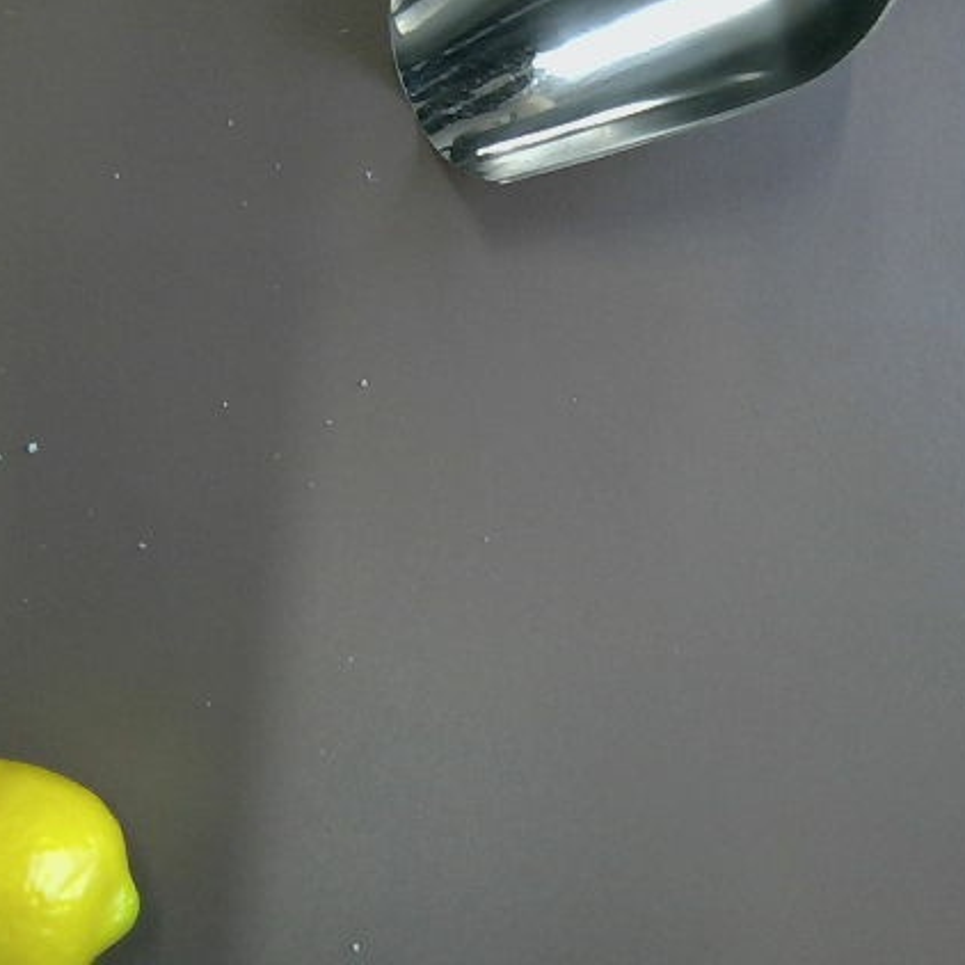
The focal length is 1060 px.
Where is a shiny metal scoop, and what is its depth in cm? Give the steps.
Location: (636, 5)
Opposite edges: (389, 26), (874, 26)
Apparent size = 874 − 389 = 485 px
Actual size ≈ 13.5 cm
Distance = focal length × actual size ÷ apparent size = 1060 × 13.5 ÷ 485 = 29.5 cm
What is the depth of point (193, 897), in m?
0.337
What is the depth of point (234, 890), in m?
0.338
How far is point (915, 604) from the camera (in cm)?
33.8
